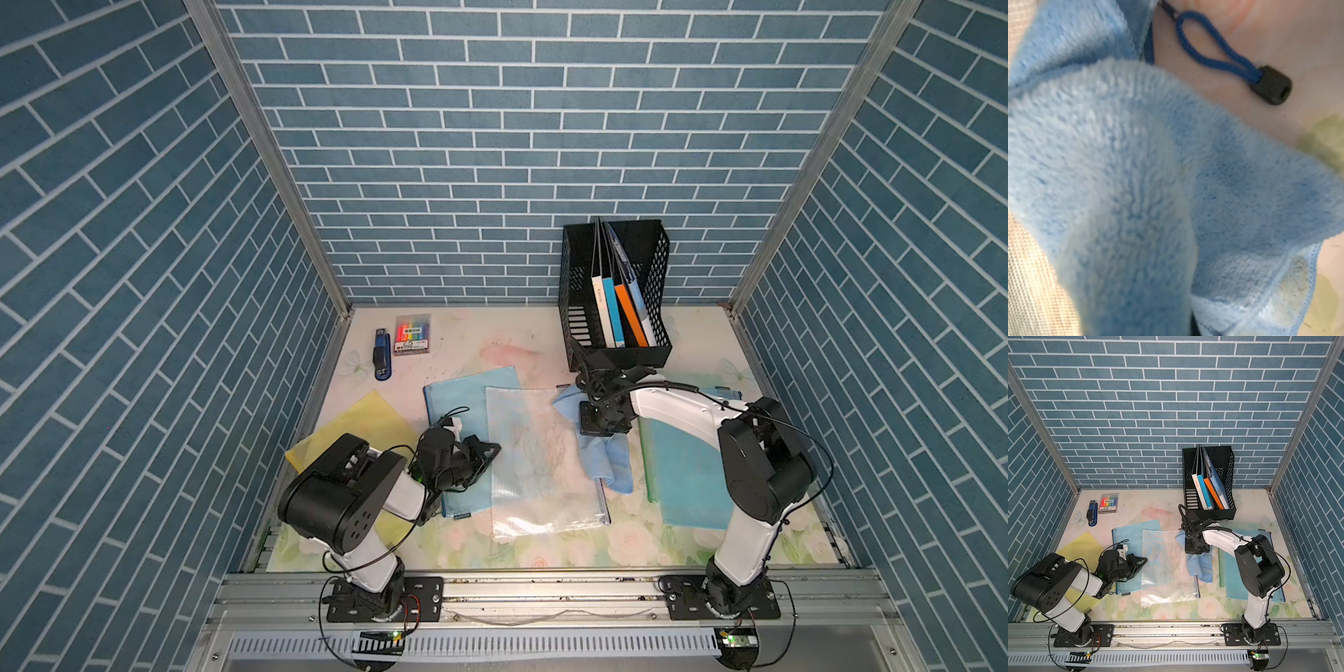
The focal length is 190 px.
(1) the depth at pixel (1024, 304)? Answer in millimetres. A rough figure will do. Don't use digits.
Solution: one hundred thirty millimetres
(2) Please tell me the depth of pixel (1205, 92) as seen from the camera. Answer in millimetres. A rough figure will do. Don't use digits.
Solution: one hundred six millimetres
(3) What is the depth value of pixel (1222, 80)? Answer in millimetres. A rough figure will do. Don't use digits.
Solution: one hundred four millimetres
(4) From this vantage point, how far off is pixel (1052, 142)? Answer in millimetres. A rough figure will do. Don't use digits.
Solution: fifty-eight millimetres
